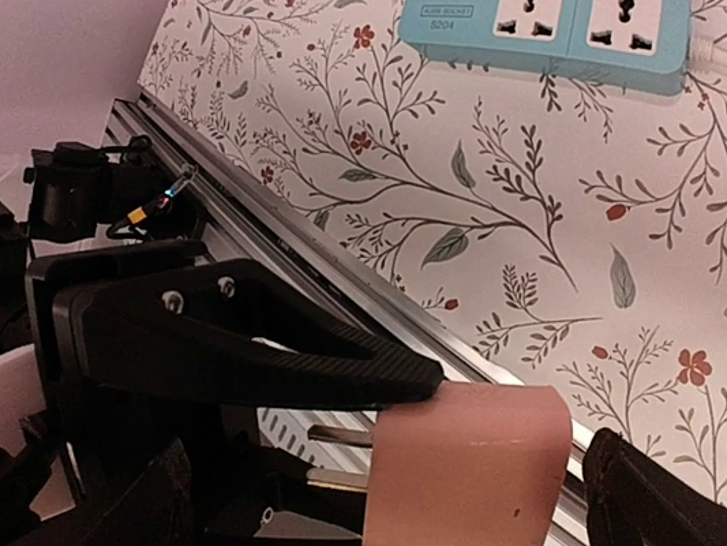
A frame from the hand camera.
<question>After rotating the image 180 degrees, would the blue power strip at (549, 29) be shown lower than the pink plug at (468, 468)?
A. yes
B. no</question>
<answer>A</answer>
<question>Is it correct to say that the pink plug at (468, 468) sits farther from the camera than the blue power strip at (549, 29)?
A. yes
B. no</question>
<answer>B</answer>
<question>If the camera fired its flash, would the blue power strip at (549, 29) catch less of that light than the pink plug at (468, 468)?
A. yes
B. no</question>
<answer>A</answer>
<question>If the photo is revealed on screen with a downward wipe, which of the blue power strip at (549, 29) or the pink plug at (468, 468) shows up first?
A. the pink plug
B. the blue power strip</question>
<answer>B</answer>
